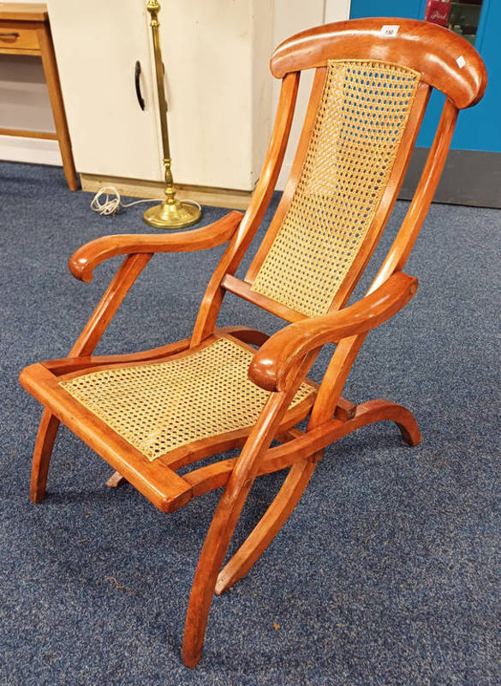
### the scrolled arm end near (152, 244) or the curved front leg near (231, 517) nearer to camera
The curved front leg

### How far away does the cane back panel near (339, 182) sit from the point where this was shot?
170 centimeters

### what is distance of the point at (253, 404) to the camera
160 centimeters

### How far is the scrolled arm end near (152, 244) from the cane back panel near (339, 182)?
35 centimeters

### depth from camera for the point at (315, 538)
167 centimeters

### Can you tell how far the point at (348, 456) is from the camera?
185 centimeters

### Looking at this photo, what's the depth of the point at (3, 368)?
209 centimeters

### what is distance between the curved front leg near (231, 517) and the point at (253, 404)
24 centimeters

